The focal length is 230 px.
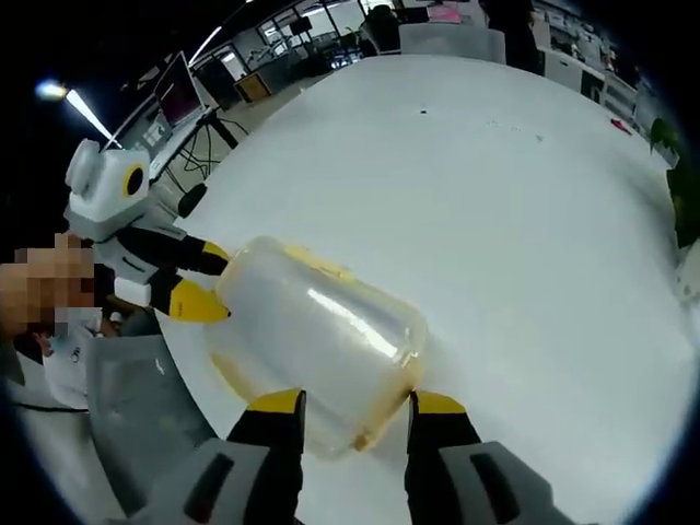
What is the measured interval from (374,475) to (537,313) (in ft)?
0.674

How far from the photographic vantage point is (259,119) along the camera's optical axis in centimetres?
264.6

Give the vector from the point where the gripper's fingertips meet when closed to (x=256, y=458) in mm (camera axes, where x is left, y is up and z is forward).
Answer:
(39, 4, -80)

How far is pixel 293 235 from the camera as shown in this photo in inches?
11.26

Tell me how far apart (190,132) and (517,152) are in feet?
2.433

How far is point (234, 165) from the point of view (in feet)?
1.527

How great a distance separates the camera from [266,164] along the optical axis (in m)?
0.400

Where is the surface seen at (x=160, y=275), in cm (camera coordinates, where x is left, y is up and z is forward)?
(14.2, 0.3, 12.8)

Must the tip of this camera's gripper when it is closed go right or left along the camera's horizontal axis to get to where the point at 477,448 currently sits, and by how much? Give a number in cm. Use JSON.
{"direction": "right", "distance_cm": 2.9}

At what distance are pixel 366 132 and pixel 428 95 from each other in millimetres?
190

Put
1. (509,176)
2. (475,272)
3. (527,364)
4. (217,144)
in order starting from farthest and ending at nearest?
(217,144), (509,176), (475,272), (527,364)

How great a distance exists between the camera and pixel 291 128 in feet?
1.463

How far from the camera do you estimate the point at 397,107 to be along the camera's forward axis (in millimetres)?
352

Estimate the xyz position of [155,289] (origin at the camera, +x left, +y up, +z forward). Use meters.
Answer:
(0.139, -0.007, 0.120)

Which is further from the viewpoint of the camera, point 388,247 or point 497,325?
point 388,247

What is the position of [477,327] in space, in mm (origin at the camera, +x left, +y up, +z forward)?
(-109, -42, 175)

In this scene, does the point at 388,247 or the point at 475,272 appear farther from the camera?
the point at 388,247

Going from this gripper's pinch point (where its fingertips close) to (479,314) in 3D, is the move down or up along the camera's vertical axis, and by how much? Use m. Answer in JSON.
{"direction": "up", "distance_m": 0.025}

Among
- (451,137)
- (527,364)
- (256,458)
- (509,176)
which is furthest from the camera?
(451,137)

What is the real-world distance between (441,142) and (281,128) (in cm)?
40.2

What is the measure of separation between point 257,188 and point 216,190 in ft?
0.548

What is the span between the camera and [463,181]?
238mm

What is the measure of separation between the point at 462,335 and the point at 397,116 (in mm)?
379

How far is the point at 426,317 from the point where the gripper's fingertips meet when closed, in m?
0.088

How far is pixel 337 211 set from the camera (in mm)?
278

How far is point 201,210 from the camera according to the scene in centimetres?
43.0

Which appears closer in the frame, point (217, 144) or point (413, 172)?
point (413, 172)
